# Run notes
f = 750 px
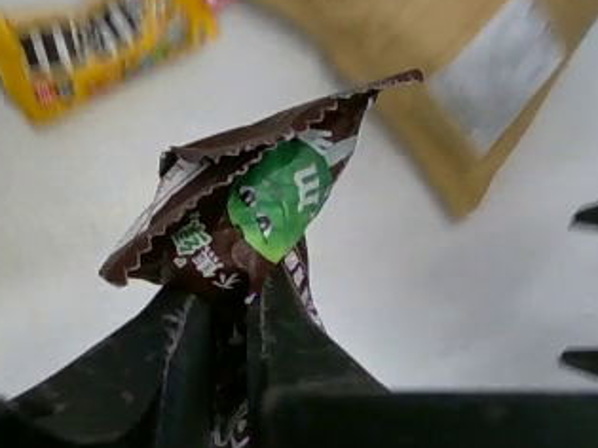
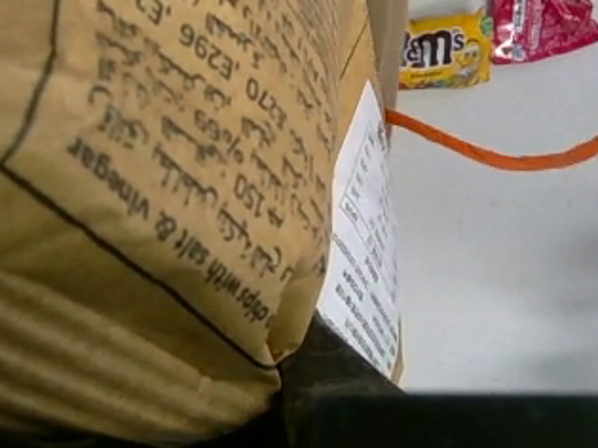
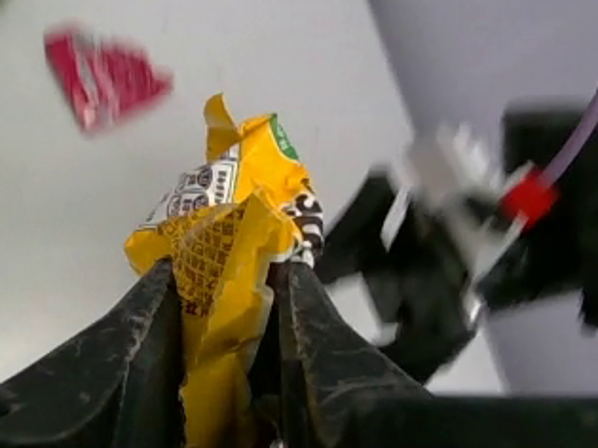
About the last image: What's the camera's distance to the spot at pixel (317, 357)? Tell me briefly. 9.5 cm.
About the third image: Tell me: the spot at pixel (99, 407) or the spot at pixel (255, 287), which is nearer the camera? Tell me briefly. The spot at pixel (99, 407), by the look of it.
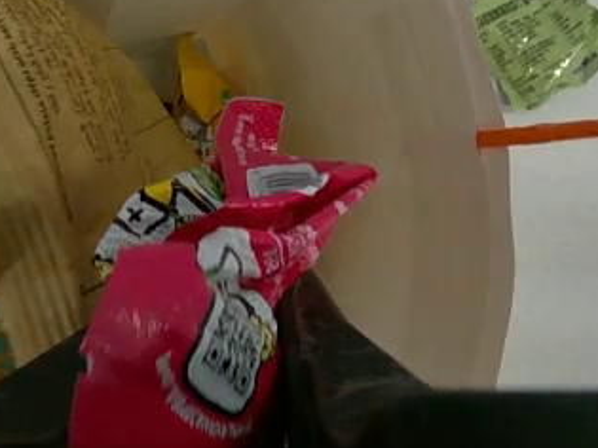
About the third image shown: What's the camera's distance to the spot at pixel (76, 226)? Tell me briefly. Maybe 54.0 cm.
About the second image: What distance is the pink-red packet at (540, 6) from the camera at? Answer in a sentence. Its depth is about 55.0 cm.
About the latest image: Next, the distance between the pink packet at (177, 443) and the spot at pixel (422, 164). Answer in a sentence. My estimate is 12.5 cm.
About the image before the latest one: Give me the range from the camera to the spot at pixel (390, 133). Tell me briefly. Maybe 82.8 cm.
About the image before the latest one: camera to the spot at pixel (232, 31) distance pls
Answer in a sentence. I'd estimate 71.5 cm.
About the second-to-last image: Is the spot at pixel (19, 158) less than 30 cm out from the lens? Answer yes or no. no
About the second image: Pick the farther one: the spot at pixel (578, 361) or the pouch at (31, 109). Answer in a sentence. The spot at pixel (578, 361) is deeper.
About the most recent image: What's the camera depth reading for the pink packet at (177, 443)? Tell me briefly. 8.1 cm or so.
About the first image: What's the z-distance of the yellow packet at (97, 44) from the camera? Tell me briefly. 38.9 cm or so.
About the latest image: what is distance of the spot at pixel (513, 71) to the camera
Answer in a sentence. The depth is 44.6 cm.
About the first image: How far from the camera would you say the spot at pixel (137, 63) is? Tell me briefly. Somewhere near 40.9 cm.
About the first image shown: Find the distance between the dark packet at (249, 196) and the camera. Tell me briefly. Close to 12.6 cm.
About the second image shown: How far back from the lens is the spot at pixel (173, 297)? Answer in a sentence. Its depth is about 6.6 cm.
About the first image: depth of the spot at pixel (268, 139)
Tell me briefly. 12.5 cm.
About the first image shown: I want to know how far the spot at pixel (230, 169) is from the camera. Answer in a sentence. It's roughly 12.6 cm from the lens.
